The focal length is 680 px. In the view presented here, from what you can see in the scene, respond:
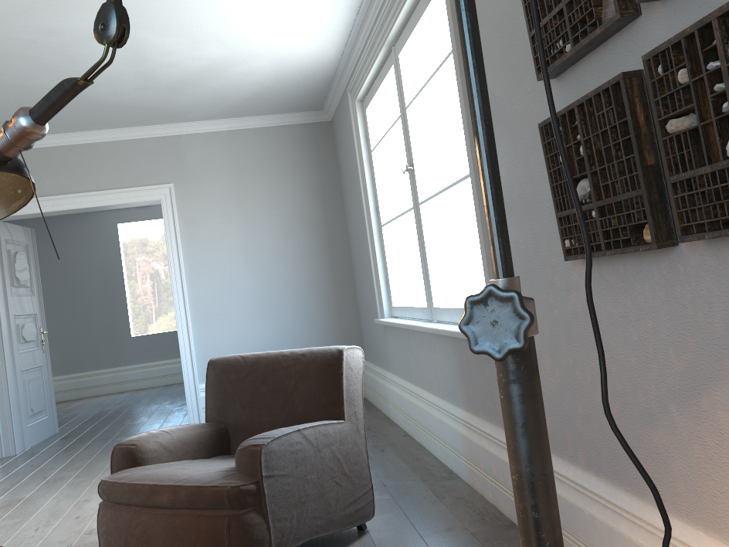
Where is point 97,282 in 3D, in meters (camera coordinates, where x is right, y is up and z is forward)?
(-3.88, -0.13, 9.99)

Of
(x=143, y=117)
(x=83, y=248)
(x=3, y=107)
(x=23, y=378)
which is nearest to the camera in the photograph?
(x=3, y=107)

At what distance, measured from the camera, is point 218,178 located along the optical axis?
6.36 meters

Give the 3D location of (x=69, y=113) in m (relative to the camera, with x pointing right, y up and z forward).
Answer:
(-2.38, 1.29, 5.52)

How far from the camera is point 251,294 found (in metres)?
6.36

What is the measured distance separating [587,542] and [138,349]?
8844mm

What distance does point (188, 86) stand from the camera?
5.27 metres

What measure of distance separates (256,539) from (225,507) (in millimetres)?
150

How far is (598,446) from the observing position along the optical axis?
2.08m

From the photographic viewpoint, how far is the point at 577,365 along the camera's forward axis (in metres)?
2.15

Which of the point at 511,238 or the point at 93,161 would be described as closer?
the point at 511,238

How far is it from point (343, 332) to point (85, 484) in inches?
106

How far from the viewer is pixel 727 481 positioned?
1509 mm

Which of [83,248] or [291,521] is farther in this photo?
[83,248]

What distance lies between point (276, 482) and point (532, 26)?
1.71 meters

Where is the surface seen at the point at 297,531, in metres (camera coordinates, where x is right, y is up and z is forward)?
(-0.24, -0.93, 2.48)

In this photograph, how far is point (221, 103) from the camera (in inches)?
229

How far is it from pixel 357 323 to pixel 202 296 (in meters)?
1.46

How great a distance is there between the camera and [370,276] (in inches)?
220

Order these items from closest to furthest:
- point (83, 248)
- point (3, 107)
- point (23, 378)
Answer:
1. point (3, 107)
2. point (23, 378)
3. point (83, 248)

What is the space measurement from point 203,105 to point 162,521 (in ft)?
13.7

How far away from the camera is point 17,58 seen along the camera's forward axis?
428cm

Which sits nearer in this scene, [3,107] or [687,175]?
[687,175]
